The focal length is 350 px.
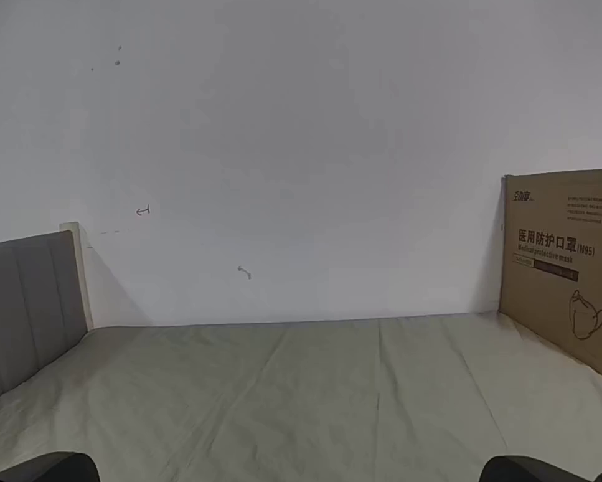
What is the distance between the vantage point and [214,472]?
422 mm

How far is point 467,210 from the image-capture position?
1146 mm

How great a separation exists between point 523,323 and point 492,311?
158 mm

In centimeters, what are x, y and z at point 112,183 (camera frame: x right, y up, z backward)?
(-63.8, 21.3, -109.7)

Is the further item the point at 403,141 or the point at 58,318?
the point at 403,141

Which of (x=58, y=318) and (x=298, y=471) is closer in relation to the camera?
(x=298, y=471)

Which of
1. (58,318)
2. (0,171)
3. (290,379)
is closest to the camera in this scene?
(290,379)

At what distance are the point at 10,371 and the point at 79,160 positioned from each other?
0.75 m

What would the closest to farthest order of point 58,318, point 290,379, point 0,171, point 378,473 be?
1. point 378,473
2. point 290,379
3. point 58,318
4. point 0,171

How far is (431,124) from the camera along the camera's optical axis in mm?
1111

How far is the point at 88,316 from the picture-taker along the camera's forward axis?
1.11m

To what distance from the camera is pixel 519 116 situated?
110.3cm

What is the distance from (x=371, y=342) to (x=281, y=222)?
1.545 feet

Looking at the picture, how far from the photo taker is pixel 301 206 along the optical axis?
112.9 centimetres

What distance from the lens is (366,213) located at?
1.14m

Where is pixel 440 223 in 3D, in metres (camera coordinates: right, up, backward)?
(0.471, 0.067, -1.148)

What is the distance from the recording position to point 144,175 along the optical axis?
3.609 feet

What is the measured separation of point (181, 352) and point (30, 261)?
510 mm

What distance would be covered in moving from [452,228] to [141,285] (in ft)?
3.56

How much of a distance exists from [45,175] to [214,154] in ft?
2.16

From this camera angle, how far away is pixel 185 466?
1.413 ft

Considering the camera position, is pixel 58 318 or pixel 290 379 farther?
pixel 58 318

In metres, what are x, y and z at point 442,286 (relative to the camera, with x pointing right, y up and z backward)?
(0.493, -0.150, -1.167)
